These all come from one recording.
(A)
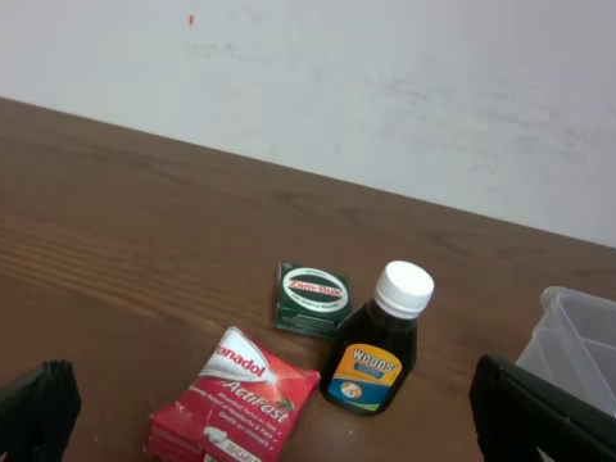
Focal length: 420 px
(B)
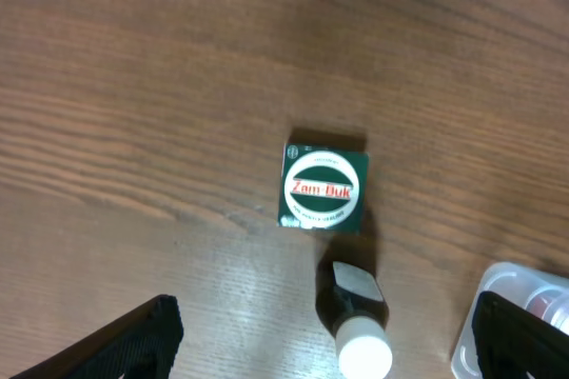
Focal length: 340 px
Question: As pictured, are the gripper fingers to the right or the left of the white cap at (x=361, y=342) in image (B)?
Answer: Left

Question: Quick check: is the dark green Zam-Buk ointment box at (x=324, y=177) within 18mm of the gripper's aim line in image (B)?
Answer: Nope

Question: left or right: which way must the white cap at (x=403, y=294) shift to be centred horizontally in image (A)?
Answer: Left

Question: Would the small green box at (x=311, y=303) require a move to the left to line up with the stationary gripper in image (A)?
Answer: Yep

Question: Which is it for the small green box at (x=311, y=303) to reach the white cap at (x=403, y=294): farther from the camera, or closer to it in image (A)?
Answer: Closer

